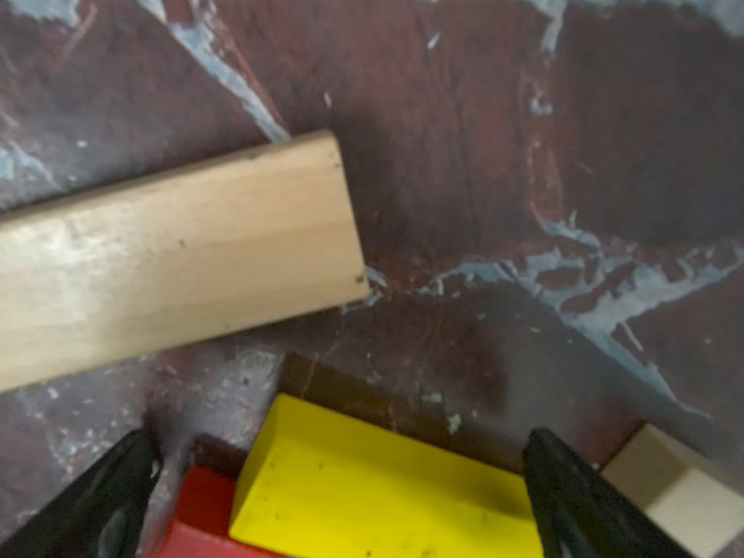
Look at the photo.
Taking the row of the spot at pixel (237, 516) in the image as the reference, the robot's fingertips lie above it.
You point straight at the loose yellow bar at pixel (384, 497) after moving 1.1 cm right and 0.5 cm down.
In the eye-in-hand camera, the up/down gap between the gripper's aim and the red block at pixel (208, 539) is 1.2 cm down.
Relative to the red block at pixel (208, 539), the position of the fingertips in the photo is higher.
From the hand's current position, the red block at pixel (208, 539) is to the left.
